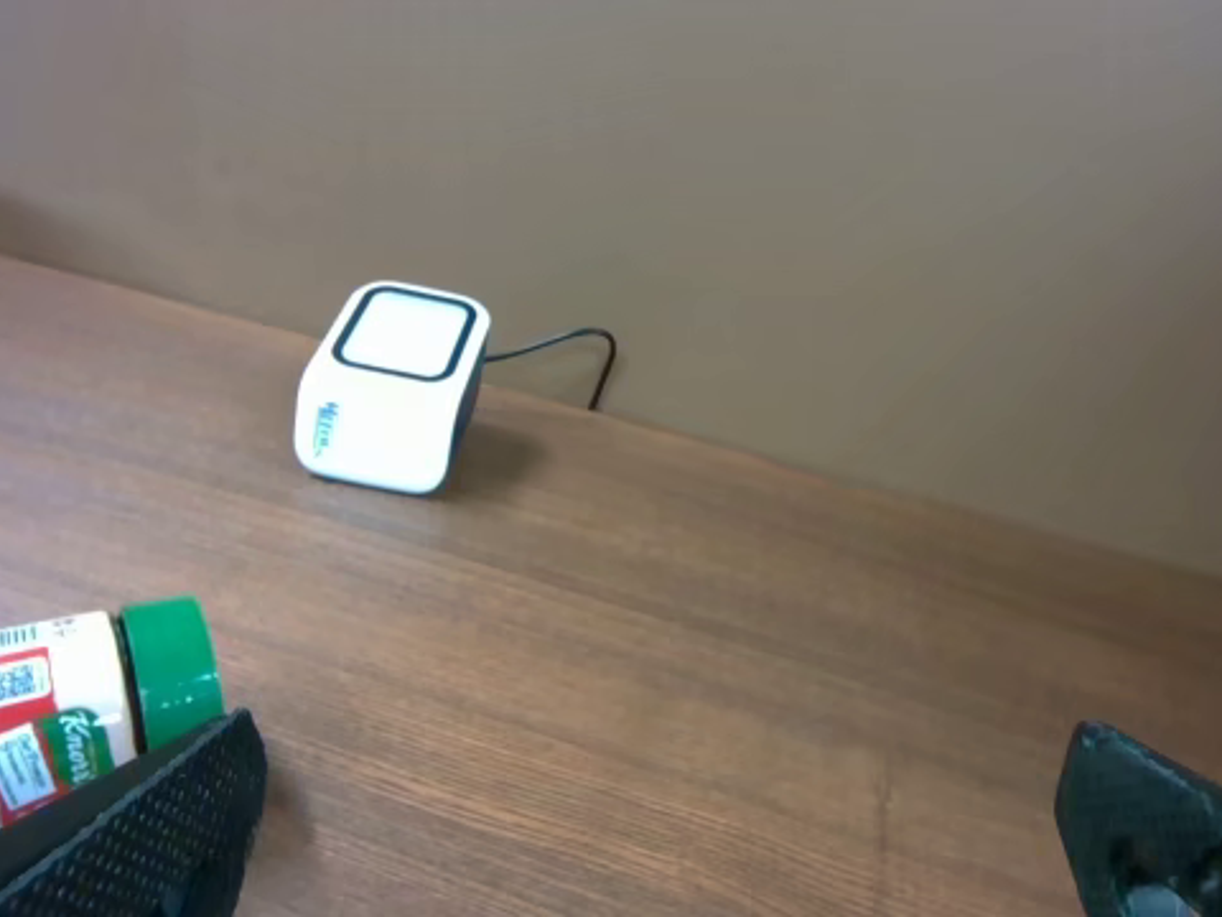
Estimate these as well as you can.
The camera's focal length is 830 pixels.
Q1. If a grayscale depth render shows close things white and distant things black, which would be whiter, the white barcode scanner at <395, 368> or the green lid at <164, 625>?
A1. the green lid

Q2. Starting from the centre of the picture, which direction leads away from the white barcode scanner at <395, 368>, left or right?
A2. right

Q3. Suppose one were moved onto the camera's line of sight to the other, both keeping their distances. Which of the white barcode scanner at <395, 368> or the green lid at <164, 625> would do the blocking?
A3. the green lid

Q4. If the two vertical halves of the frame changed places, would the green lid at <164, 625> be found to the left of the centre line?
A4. no

